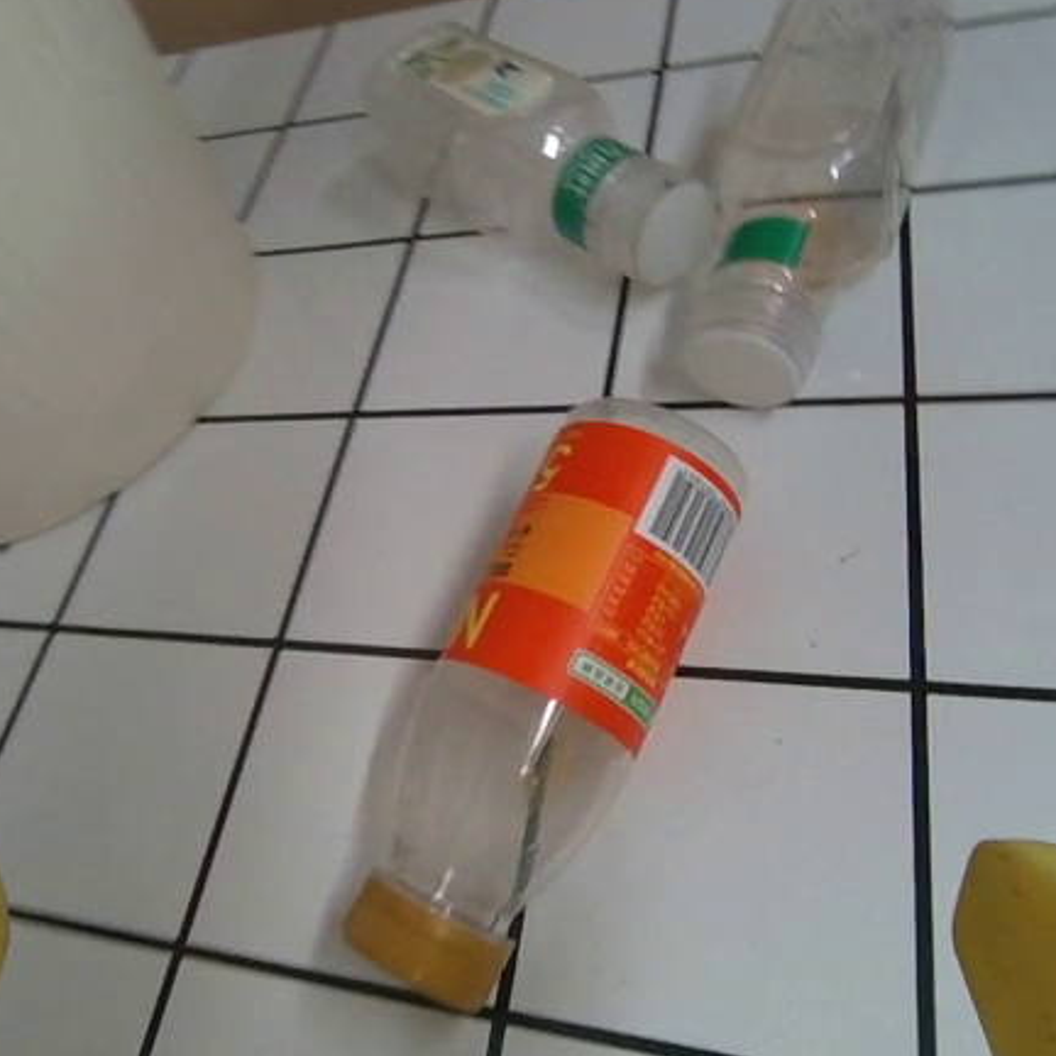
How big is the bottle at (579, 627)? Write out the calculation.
Actual span ≈ 15.5 cm
Opposite edges: (396, 974), (689, 421)
Span in pixels = √((689 − 396)² + (974 − 421)²) = 626 px
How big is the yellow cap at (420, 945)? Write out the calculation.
Actual span ≈ 3.8 cm
Opposite edges: (350, 910), (495, 982)
Span in pixels = √((495 − 350)² + (982 − 910)²) = 162 px
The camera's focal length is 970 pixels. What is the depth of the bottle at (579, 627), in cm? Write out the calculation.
Depth = focal length × actual span / span in pixels = 970 × 15.5 / 626 = 24.0 cm
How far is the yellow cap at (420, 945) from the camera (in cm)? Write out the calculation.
Depth = focal length × actual span / span in pixels = 970 × 3.8 / 162 = 22.8 cm
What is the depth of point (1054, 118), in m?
0.355
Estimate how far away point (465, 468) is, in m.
0.349
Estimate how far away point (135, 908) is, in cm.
29.5
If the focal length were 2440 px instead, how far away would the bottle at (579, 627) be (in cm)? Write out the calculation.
Depth = focal length × actual span / span in pixels = 2440 × 15.5 / 626 = 60.4 cm
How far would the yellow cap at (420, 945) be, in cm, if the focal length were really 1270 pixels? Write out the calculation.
Depth = focal length × actual span / span in pixels = 1270 × 3.8 / 162 = 29.8 cm
